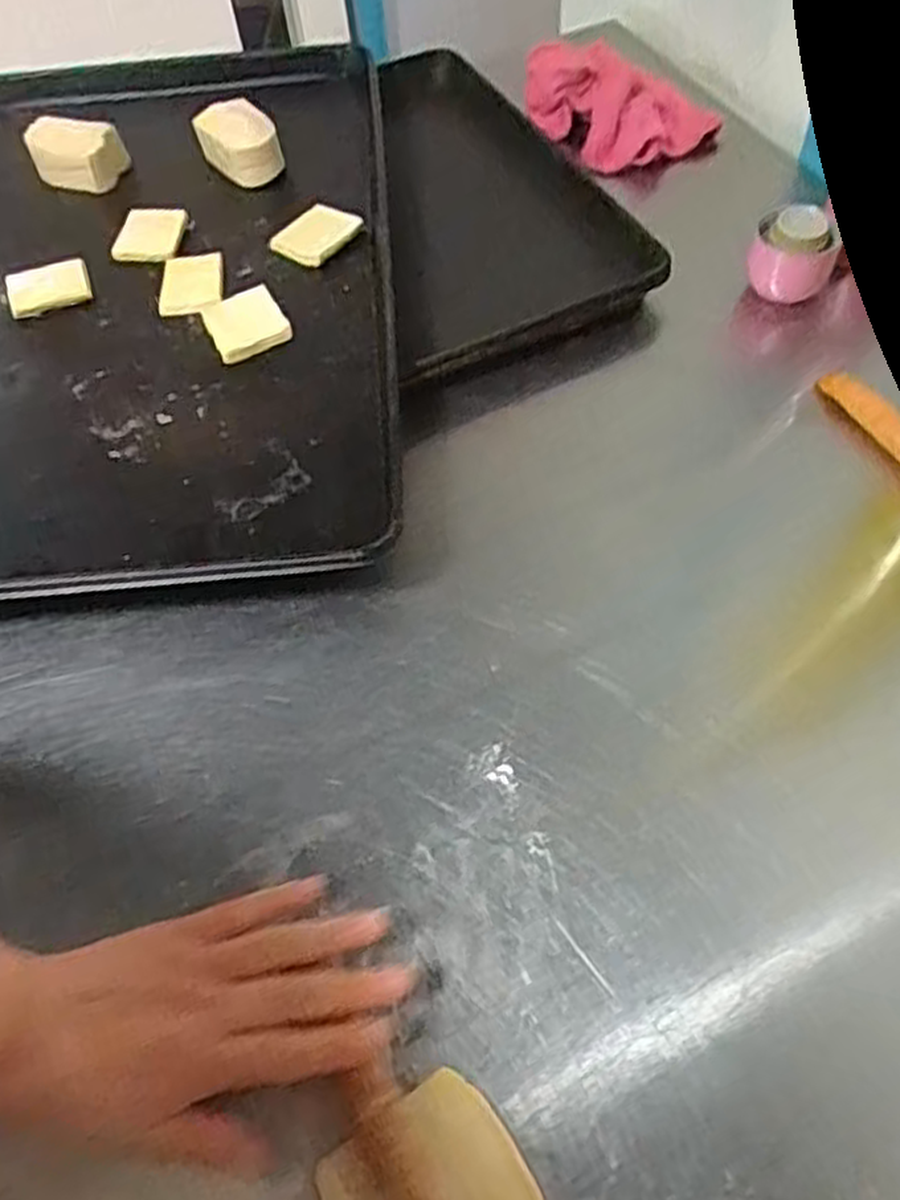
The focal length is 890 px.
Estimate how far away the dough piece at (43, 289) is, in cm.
66.9
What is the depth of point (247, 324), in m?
0.631
